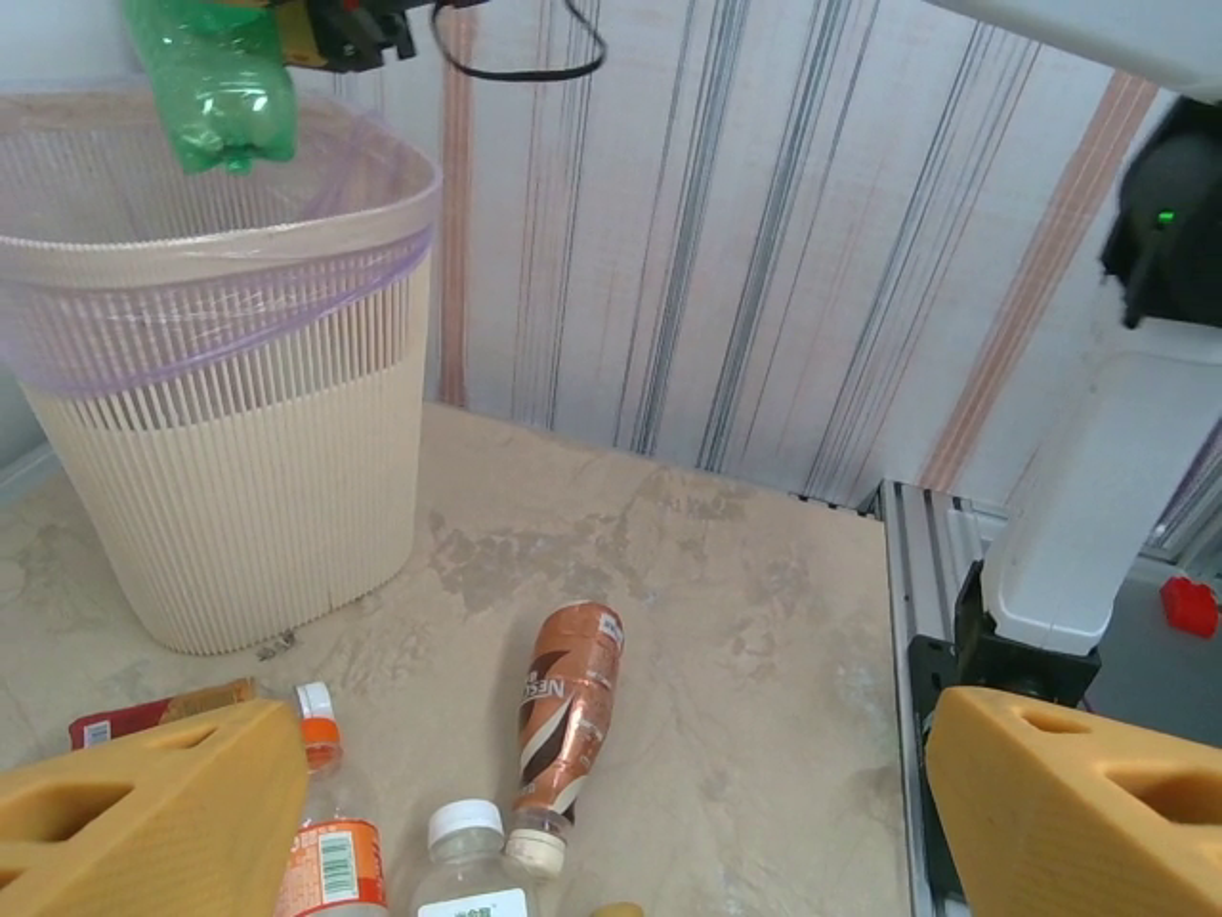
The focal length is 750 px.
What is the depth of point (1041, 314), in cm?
63.9
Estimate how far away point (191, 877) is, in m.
0.071
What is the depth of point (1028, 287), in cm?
62.9
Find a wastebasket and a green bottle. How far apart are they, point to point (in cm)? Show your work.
Wastebasket: pixel (214, 333), depth ≈ 35.6 cm
Green bottle: pixel (210, 56), depth ≈ 31.1 cm
Gap across the image ≈ 11.2 cm
Depth gap = 35.6 - 31.1 = 4.5 cm
Distance = sqrt(gap across the image^2 + depth gap^2) = sqrt(11.2^2 + 4.5^2) = 12.1 cm
